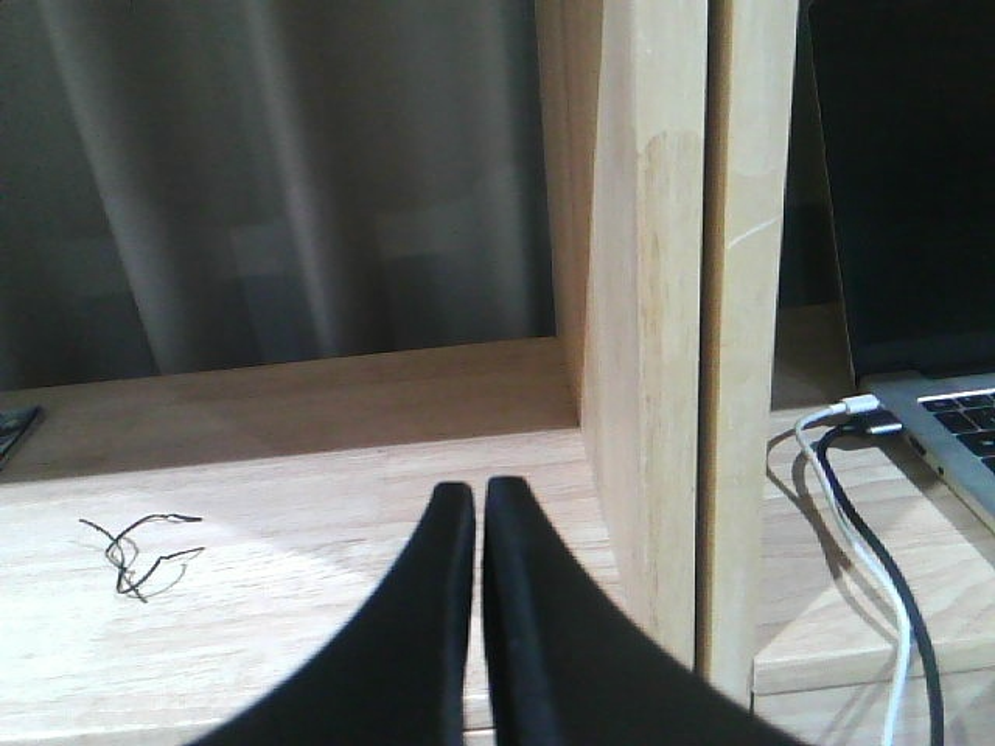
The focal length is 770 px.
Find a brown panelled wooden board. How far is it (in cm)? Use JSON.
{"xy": [751, 66], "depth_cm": 20.3}
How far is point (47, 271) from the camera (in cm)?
62.5
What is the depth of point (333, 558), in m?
0.36
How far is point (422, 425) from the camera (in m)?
0.47
